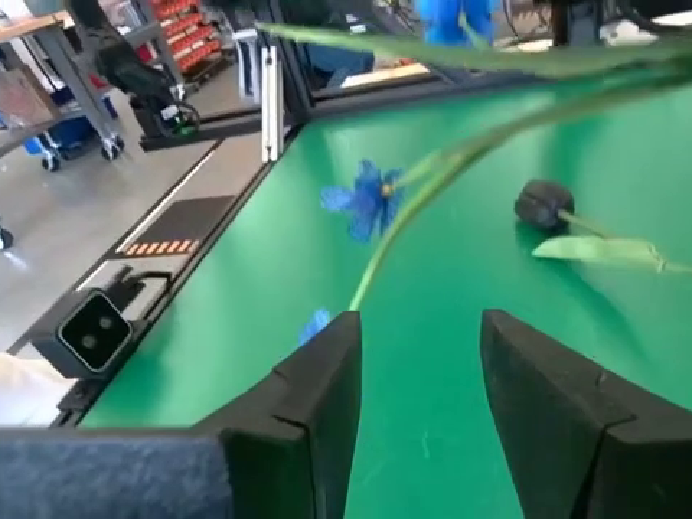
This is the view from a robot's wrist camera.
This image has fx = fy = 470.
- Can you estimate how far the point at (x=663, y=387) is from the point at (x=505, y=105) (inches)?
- That's roughly 15.2 inches.
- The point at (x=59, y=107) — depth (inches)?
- Around 137.2 inches.
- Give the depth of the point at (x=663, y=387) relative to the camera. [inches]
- 8.5 inches from the camera.
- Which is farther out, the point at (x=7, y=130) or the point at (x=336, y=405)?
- The point at (x=7, y=130) lies farther out.
